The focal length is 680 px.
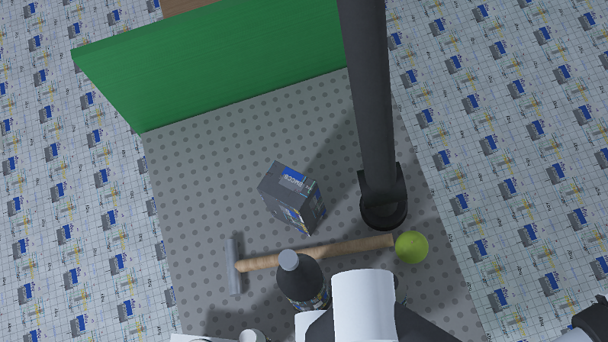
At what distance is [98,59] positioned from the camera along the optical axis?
1234 mm

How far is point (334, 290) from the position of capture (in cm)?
84.6

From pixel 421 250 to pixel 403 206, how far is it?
9.8cm

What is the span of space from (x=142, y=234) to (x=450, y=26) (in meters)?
1.28

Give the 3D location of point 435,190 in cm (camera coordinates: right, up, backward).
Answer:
(42.3, -6.2, -218.1)

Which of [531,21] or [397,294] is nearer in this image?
[397,294]

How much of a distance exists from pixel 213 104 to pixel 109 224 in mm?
981

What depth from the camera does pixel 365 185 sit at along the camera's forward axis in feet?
3.91

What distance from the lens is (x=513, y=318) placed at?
6.581 feet

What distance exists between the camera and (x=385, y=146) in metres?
1.04

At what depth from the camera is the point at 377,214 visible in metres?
1.31

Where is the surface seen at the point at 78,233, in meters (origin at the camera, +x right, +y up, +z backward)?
(-0.757, -0.212, -2.294)

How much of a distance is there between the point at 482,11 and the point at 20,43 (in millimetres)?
1730

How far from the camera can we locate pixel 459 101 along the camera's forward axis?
2282 millimetres

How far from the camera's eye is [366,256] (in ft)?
4.34

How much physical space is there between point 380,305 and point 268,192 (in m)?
0.45

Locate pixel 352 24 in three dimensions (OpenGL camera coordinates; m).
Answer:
(0.055, 0.168, -0.782)

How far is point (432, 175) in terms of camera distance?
2200 mm

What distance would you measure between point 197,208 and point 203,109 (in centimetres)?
23.0
